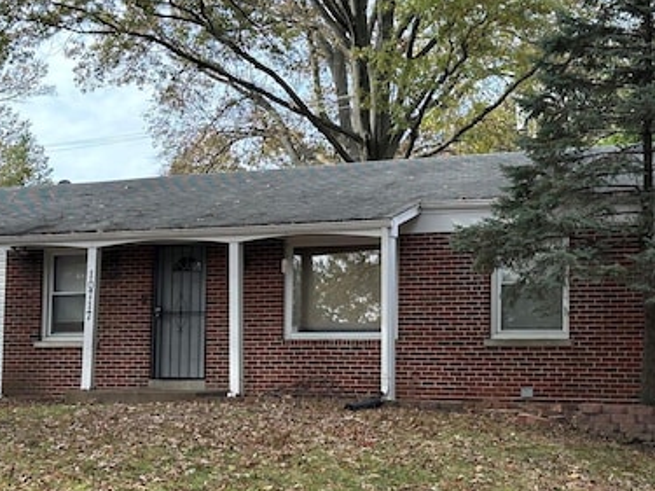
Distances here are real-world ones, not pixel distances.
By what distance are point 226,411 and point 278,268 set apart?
10.8ft

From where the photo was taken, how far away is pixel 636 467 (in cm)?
1034

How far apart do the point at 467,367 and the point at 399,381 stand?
1.00 meters

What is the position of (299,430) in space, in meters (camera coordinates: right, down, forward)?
(-0.29, 1.95, 10.91)

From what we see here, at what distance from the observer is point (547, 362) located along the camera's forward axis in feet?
45.0

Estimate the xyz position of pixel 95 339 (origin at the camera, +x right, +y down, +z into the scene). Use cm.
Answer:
(-362, 147, 1617)

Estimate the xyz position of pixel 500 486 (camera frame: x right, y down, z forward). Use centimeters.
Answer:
(145, 202, 865)

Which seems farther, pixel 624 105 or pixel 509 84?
pixel 509 84

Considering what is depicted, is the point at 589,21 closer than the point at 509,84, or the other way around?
the point at 589,21

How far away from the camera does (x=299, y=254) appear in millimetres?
15413

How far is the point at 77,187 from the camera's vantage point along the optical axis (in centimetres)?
2027

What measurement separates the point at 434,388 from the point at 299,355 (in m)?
2.09

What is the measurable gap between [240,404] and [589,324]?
4.70 m

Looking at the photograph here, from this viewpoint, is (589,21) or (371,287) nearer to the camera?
(589,21)

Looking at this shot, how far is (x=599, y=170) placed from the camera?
1218 cm

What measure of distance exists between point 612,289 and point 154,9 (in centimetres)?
1509

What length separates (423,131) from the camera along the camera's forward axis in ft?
94.9

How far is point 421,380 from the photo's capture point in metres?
14.4

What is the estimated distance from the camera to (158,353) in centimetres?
1606

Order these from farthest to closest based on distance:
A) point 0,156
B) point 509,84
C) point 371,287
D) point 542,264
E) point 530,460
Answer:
1. point 0,156
2. point 509,84
3. point 371,287
4. point 542,264
5. point 530,460

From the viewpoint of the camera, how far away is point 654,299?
37.8ft

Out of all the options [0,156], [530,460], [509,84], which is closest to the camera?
[530,460]

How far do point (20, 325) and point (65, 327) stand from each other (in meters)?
0.77
